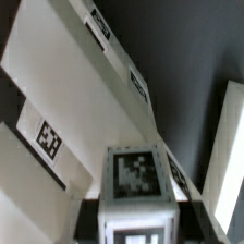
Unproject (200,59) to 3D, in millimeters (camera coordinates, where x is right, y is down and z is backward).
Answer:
(84, -37, -188)

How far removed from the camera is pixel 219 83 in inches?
7.65

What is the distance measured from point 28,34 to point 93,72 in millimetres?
33

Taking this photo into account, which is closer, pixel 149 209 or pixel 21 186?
pixel 149 209

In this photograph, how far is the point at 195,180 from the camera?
22.2 cm

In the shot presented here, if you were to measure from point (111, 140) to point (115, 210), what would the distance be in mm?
37

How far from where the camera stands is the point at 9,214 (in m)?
0.122

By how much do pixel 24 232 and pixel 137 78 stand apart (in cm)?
11.4

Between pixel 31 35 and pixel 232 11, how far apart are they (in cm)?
18.7

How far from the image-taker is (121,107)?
0.094 m

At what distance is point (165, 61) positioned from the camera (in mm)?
189

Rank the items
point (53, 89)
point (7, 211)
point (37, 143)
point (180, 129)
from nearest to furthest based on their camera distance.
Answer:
point (53, 89) → point (7, 211) → point (37, 143) → point (180, 129)

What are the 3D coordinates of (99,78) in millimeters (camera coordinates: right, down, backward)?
(-13, -12, -91)

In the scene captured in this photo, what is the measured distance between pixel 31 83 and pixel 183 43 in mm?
150

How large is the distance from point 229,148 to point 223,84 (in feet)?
0.136

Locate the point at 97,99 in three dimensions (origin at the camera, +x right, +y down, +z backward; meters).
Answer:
(-0.014, -0.006, -0.093)

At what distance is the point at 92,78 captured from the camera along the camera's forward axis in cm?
9.0

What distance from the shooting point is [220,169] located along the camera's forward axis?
0.635 feet

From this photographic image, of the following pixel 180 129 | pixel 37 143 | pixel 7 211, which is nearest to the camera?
pixel 7 211

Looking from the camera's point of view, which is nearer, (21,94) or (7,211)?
(7,211)

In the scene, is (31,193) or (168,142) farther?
(168,142)

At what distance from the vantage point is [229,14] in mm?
178

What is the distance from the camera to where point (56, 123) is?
0.315 ft
